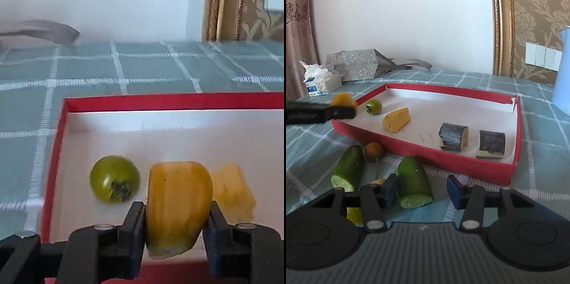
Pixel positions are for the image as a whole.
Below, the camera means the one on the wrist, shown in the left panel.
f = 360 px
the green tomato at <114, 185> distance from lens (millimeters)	226
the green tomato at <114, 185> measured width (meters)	0.034
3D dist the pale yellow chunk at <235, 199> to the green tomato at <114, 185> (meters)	0.078
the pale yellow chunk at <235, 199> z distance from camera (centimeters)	21.8
